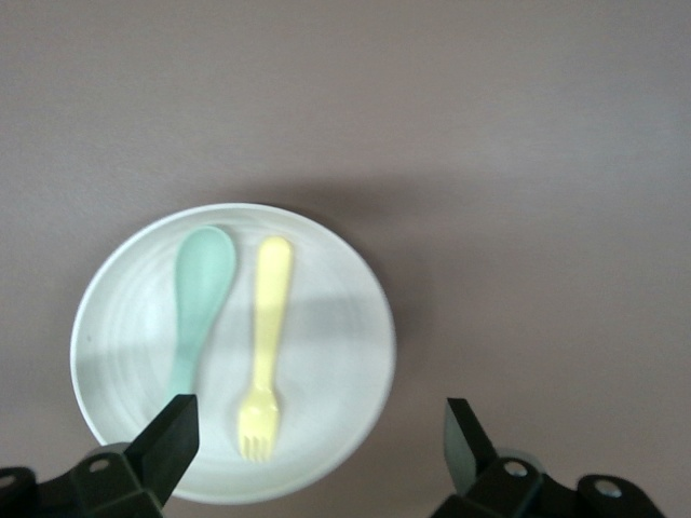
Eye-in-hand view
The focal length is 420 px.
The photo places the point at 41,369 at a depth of twenty-seven centimetres.
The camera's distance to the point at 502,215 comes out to thirty-one centimetres.
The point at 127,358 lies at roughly twenty-eight centimetres from the camera.
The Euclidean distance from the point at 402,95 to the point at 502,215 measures eleven centimetres.
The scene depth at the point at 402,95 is twenty-nine centimetres.
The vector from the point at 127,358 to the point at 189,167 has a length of thirteen centimetres.
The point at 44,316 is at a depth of twenty-seven centimetres.
